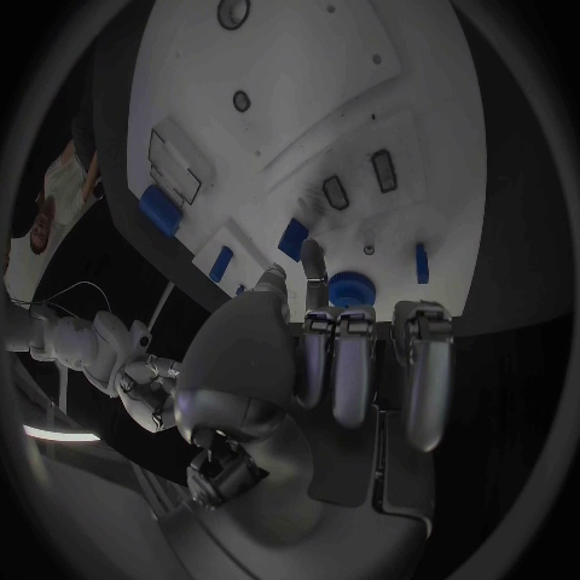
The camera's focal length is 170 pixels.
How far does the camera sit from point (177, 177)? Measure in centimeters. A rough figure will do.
13 centimeters
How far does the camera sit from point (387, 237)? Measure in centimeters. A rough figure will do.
13 centimeters
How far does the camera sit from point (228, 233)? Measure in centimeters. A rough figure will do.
19 centimeters
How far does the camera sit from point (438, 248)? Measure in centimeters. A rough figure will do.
11 centimeters
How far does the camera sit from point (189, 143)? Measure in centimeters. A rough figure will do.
11 centimeters
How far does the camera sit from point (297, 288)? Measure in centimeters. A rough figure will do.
25 centimeters
